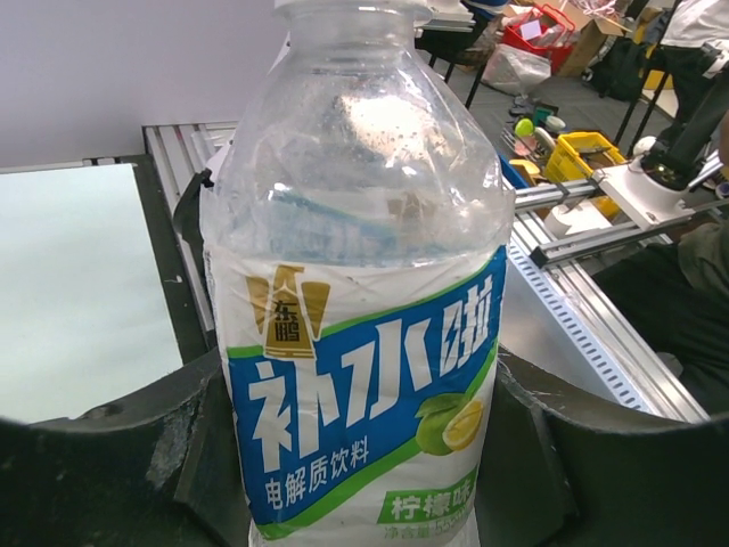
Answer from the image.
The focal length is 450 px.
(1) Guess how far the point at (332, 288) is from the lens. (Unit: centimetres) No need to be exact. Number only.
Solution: 8
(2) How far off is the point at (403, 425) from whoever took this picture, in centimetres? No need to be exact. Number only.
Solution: 9
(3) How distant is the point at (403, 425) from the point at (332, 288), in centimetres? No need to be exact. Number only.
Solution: 3
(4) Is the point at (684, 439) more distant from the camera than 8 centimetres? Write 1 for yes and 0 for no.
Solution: 0
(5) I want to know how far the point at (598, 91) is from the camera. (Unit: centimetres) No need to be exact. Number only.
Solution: 342
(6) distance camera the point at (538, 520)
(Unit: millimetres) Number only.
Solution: 77
